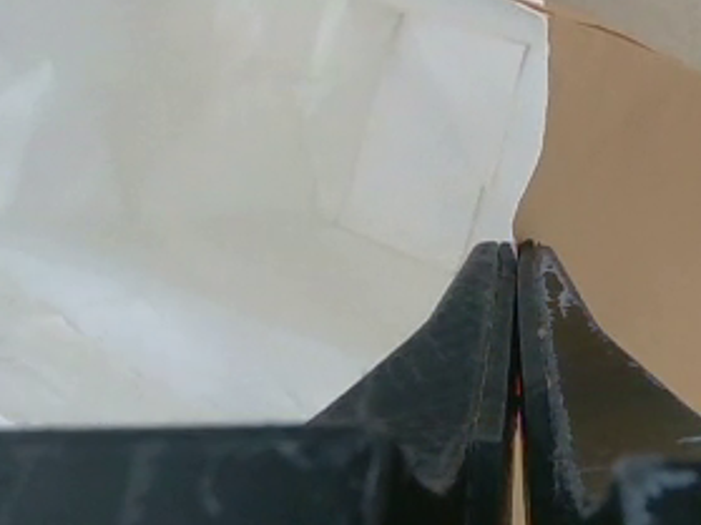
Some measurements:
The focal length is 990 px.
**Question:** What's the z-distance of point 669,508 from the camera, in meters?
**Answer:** 0.032 meters

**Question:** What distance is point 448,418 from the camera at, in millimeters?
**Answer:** 84 millimeters

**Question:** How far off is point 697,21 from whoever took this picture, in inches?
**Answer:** 15.2 inches

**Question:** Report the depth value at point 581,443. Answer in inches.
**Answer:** 3.0 inches

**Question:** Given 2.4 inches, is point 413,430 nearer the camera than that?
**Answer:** No

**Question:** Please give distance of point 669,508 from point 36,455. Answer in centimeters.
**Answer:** 2.2 centimeters

